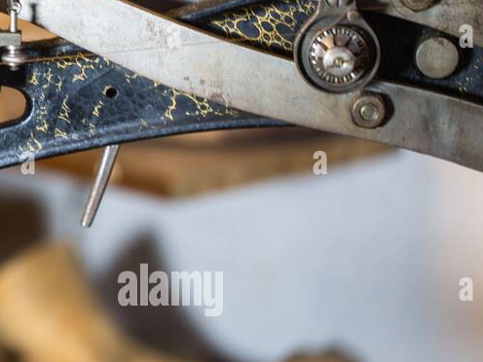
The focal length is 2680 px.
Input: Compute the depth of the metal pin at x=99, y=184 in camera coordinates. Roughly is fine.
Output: 38 in.
